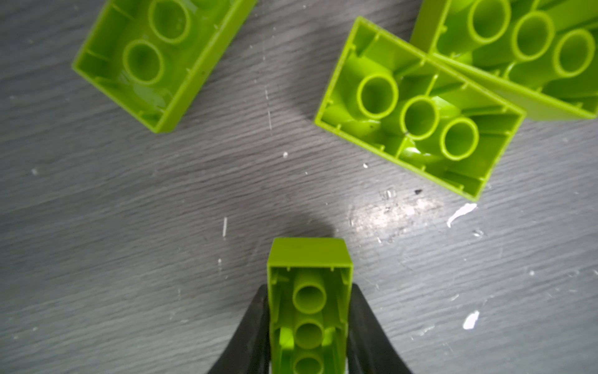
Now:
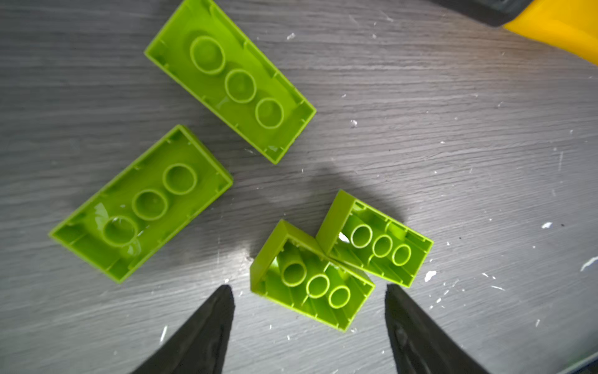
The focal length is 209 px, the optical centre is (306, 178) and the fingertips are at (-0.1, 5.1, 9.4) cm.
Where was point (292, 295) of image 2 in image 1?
[380, 137]
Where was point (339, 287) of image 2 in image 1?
[456, 122]
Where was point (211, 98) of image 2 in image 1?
out of view
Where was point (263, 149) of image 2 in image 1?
out of view
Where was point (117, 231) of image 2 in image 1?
[142, 61]
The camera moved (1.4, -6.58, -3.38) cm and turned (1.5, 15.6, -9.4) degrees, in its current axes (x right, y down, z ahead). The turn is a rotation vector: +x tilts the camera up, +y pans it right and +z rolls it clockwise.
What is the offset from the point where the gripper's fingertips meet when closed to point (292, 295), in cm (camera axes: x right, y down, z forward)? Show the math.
Same point in image 1: (380, 137)
Lens distortion: small
Without the rotation = (380, 137) rotated by (-1.5, -15.6, 9.4) degrees = (325, 152)
Parallax in y = 152 - 295 = -143 px
Pixels from centre = 152 - 178 = -26 px
Depth = (focal length * move down - pixels from centre * move ahead) / parallax = (209 * (-6.58) - (-26) * (-3.38)) / (-143) = (-1375.22 - 87.88) / (-143) = -1463.1 / (-143) = 10.2 cm
Right of the camera ≈ -0.7 cm
Down from the camera ≈ 5.3 cm
Offset = (right, down, depth) - fingertips = (-0.7, 5.3, 10.2) - (-0.1, 5.1, 9.4) = (-0.6, 0.2, 0.8) cm
Is that point where the fingertips would close? maybe
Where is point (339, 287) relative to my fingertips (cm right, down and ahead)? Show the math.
Same point in image 1: (456, 122)
Lens distortion: small
Without the rotation = (456, 122) rotated by (-1.5, -15.6, 9.4) degrees = (387, 152)
Parallax in y = 152 - 287 = -135 px
Pixels from centre = 152 - 178 = -26 px
Depth = (focal length * move down - pixels from centre * move ahead) / parallax = (209 * (-6.58) - (-26) * (-3.38)) / (-135) = (-1375.22 - 87.88) / (-135) = -1463.1 / (-135) = 10.8 cm
Right of the camera ≈ 1.7 cm
Down from the camera ≈ 5.3 cm
Offset = (right, down, depth) - fingertips = (1.7, 5.3, 10.8) - (-0.1, 5.1, 9.4) = (1.8, 0.2, 1.4) cm
Is that point where the fingertips would close? maybe
